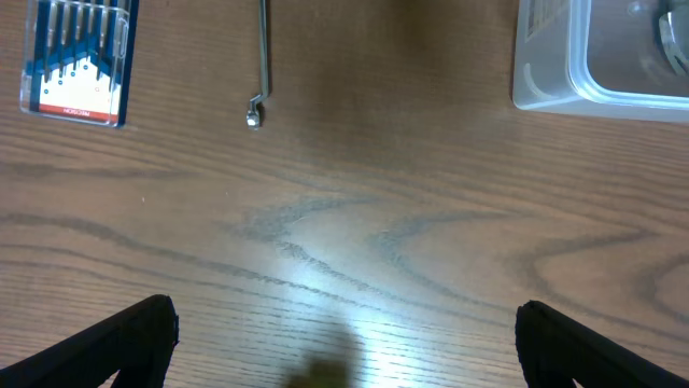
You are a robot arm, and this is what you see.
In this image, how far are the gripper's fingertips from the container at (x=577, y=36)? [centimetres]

It measures 17.3 centimetres.

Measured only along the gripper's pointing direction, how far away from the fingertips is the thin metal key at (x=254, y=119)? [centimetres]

Close to 19.1 centimetres.

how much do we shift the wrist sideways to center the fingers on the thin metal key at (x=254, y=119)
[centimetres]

From here, 7.0 centimetres to the left.

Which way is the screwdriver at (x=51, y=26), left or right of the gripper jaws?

Left, as far as I can tell.

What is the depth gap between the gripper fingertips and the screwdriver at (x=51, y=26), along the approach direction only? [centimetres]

22.0 centimetres forward.

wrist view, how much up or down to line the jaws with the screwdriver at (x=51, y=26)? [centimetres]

7.1 centimetres up relative to the gripper axis.

